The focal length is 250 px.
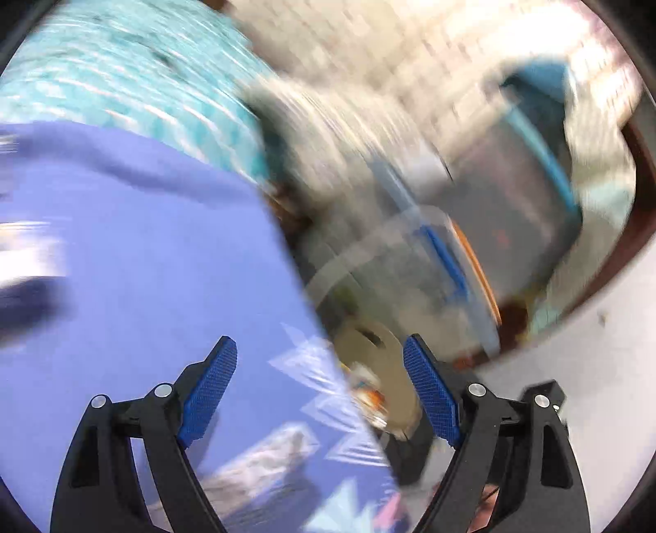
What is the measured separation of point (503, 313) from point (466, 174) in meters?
0.312

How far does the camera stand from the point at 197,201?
29.9 cm

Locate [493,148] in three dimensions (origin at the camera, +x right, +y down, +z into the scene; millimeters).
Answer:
(333, -246, 358)

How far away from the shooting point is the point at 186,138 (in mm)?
348

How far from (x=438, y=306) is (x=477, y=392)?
411 mm

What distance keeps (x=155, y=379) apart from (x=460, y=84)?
1300 mm

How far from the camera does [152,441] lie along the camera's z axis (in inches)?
1.79

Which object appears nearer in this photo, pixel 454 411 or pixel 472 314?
pixel 454 411

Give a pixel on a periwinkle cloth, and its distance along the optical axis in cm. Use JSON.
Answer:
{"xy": [135, 263], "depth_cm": 19.8}

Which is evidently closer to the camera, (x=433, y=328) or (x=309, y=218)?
(x=433, y=328)

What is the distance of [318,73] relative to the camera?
1015 mm

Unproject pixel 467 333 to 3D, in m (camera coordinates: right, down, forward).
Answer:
(0.288, 0.115, 0.427)

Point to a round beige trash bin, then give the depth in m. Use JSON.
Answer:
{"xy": [390, 361], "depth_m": 0.484}

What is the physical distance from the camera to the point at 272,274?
12.95 inches

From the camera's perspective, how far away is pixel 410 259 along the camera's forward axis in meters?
0.447

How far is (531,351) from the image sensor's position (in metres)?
0.864

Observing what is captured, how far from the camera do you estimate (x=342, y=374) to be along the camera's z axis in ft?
1.002

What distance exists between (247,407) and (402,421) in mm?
306
